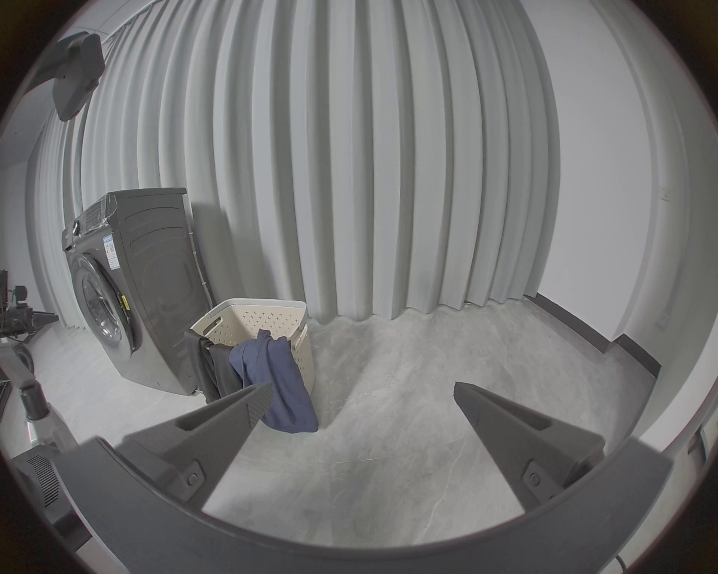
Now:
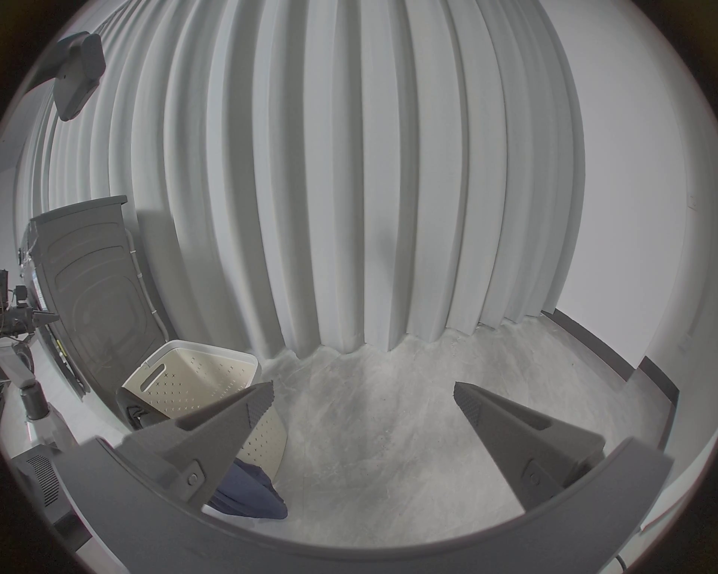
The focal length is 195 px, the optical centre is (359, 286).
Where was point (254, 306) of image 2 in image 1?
[289, 280]
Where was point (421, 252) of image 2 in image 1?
[417, 240]
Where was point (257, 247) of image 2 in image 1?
[293, 234]
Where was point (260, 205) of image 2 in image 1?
[298, 202]
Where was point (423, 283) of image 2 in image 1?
[418, 264]
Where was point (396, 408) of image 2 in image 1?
[398, 357]
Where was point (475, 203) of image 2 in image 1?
[458, 203]
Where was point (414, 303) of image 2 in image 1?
[412, 281]
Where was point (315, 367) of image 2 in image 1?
[334, 331]
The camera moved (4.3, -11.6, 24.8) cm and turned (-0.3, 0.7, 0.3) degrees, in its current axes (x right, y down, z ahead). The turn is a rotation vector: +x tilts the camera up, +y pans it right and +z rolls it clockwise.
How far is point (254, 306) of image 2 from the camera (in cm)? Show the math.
Same point in image 1: (289, 280)
Lens distortion: too large to triangulate
Depth ≈ 71.8 cm
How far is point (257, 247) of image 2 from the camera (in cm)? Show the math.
Same point in image 1: (293, 234)
Lens distortion: too large to triangulate
Depth ≈ 67.8 cm
